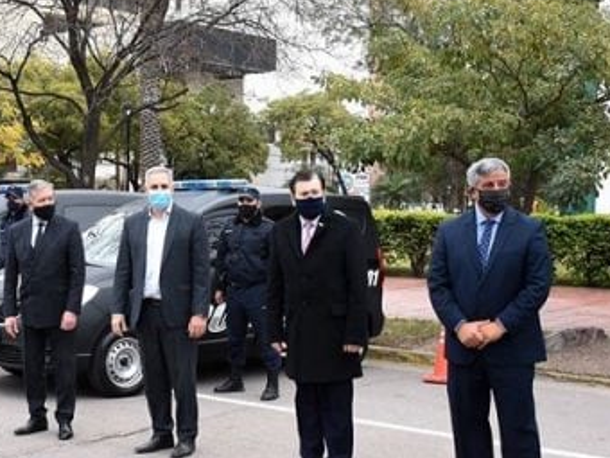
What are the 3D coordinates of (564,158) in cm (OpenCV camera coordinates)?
(275, -74, 1258)

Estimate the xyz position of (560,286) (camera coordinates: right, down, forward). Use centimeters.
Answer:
(468, 107, 2163)

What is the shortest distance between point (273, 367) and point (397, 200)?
4041 centimetres

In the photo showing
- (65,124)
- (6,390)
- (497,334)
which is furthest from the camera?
(65,124)

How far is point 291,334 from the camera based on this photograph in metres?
6.71

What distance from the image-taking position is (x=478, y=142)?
42.3 ft

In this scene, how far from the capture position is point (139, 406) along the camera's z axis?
9.52m

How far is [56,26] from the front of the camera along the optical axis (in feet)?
61.2

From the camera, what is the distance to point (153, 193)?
779 cm

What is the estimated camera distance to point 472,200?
6.27m

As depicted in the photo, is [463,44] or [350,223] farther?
[463,44]

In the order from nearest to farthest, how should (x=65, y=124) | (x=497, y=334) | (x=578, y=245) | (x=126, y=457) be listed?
(x=497, y=334), (x=126, y=457), (x=578, y=245), (x=65, y=124)

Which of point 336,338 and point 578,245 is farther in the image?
point 578,245

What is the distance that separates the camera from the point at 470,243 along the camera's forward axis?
20.0 feet

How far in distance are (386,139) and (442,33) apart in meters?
1.51

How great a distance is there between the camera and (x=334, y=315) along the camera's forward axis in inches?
260

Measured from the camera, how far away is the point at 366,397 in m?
10.4

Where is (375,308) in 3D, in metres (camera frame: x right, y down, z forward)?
(0.71, 0.81, 11.72)

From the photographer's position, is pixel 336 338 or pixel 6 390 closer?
pixel 336 338

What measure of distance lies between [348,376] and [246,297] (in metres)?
3.68

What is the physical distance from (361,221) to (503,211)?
5.56 m

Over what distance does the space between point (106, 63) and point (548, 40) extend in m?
10.3

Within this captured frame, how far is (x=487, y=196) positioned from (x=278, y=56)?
13.9 meters
